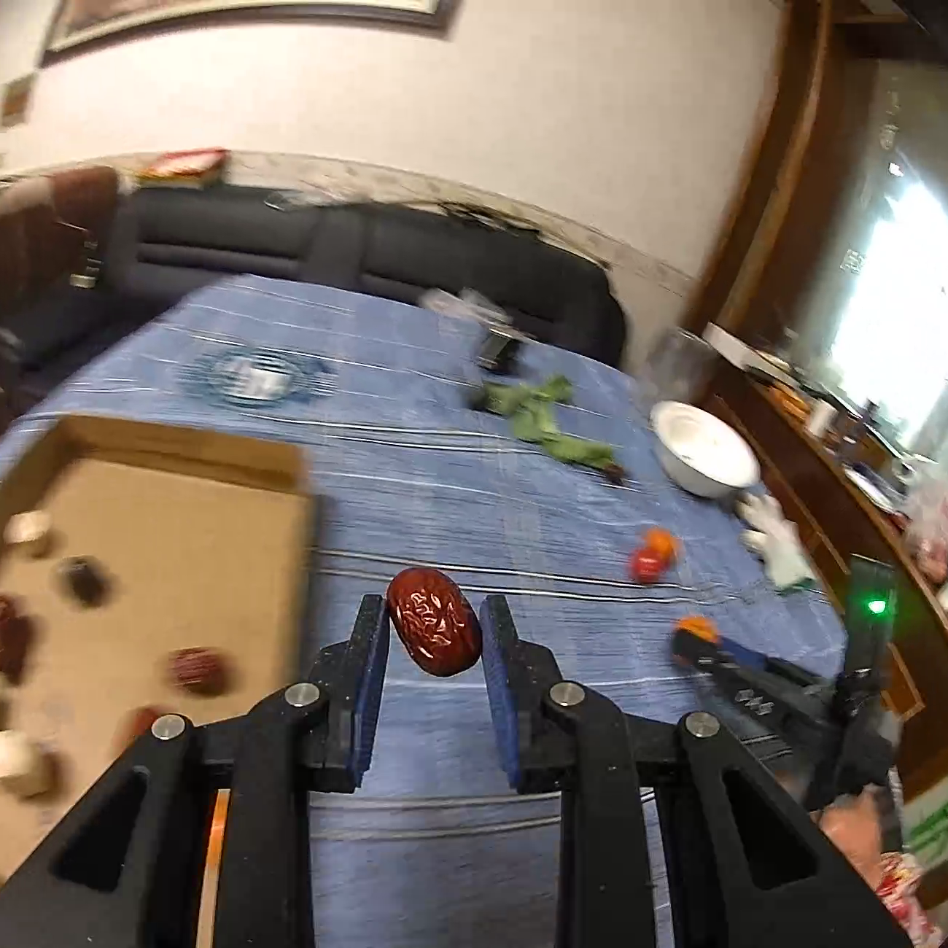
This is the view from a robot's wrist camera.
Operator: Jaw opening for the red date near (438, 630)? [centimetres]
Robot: Roughly 2.0 cm.
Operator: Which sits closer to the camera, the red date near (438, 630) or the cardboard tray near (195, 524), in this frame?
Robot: The red date.
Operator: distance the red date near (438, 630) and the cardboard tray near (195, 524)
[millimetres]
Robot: Roughly 209 mm.
